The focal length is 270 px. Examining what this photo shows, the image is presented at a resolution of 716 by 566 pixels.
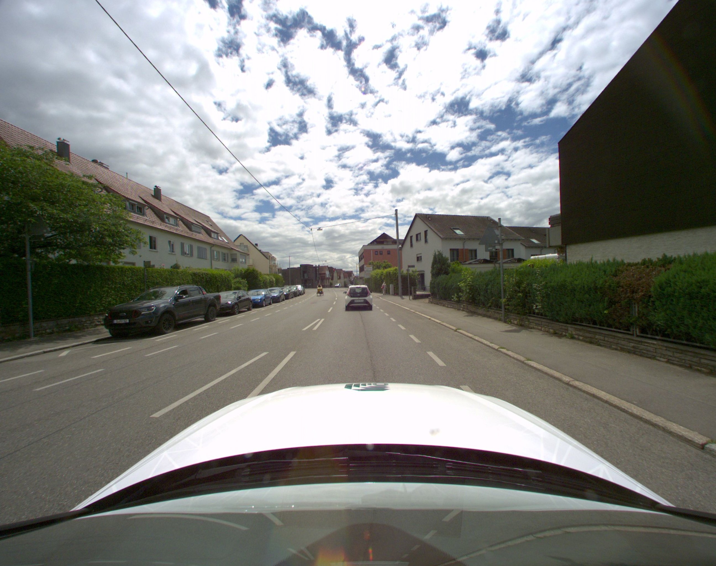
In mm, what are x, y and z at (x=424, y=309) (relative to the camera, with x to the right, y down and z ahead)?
(3300, 1497, 14457)

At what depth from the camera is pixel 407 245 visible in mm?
41311

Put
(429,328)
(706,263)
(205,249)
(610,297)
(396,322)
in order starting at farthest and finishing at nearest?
1. (205,249)
2. (396,322)
3. (429,328)
4. (610,297)
5. (706,263)

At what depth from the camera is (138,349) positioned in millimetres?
7314

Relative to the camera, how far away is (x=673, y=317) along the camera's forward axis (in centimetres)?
431

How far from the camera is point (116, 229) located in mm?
11390

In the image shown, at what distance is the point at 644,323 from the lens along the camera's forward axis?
15.8ft

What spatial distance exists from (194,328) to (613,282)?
13539 millimetres

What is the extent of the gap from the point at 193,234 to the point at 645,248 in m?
40.3

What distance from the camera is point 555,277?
22.7 ft

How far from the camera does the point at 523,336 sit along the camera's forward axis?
6.86 metres

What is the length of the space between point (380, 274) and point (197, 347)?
30980mm

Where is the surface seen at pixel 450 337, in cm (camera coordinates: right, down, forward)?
(242, 153, 747)

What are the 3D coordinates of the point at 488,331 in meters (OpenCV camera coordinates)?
(3.57, 1.41, 7.63)

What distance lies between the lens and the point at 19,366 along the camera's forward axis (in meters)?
6.23

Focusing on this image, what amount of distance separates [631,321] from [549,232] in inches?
320

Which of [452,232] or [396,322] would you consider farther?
[452,232]

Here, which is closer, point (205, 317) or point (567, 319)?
point (567, 319)

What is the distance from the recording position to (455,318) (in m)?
10.6

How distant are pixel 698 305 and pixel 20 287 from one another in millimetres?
17080

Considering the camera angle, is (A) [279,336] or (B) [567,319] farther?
(A) [279,336]

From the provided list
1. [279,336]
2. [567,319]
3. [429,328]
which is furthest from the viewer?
[429,328]

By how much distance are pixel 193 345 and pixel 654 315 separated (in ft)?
33.3
